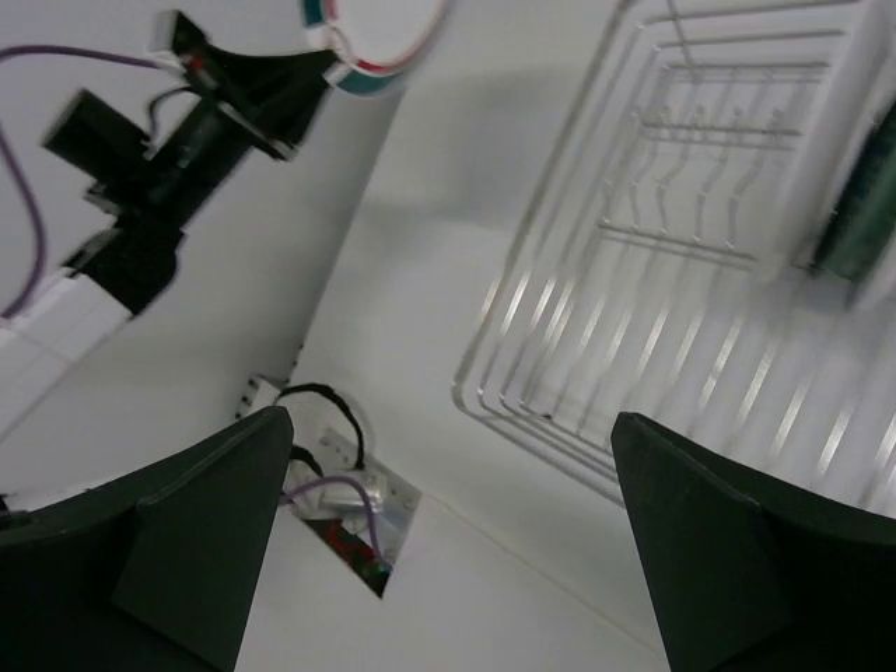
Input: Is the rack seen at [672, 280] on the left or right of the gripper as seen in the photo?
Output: right
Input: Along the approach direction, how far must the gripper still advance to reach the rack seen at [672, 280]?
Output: 28.3 cm
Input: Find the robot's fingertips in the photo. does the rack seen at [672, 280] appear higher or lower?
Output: higher
